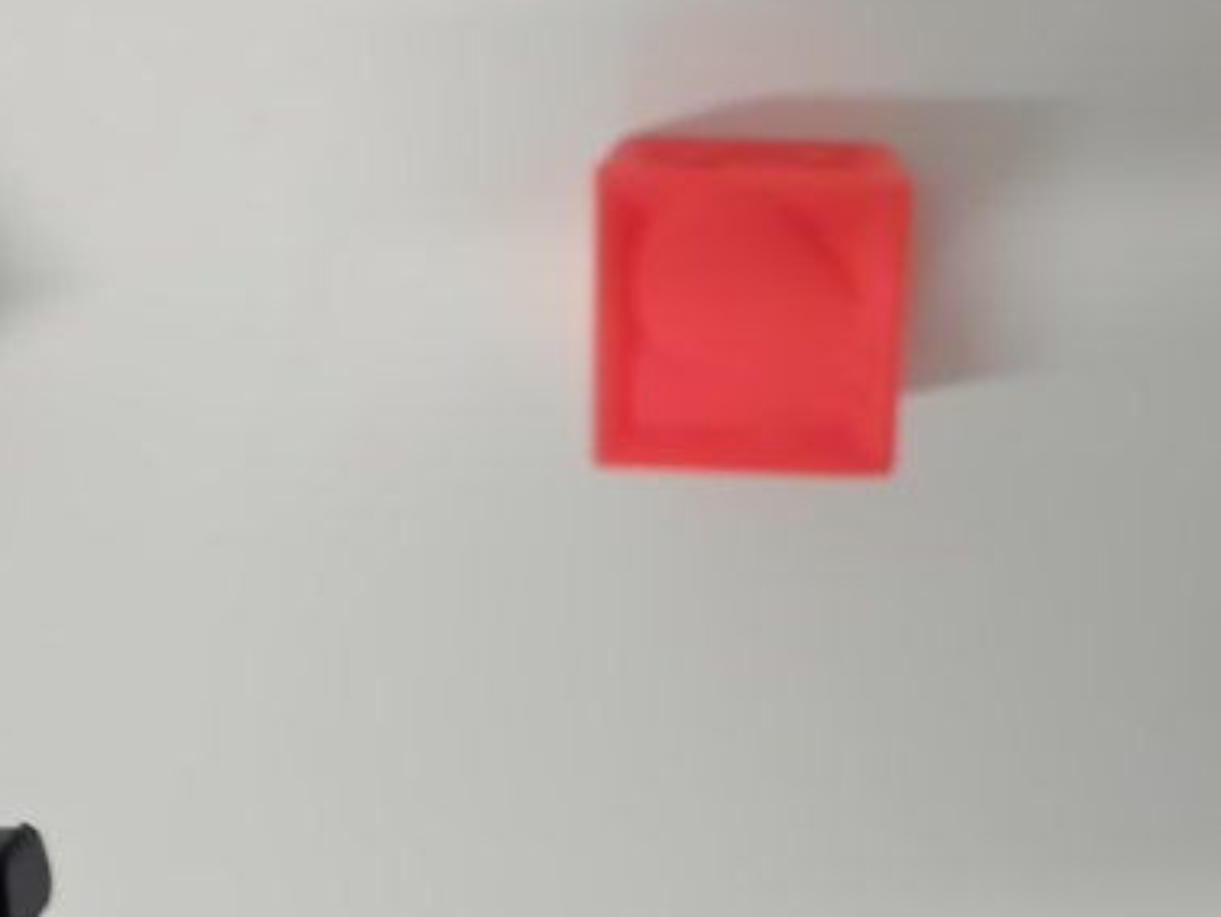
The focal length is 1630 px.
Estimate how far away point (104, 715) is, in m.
0.364
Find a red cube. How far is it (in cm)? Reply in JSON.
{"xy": [751, 256], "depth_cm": 28.0}
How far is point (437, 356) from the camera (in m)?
0.339
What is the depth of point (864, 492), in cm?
34.7
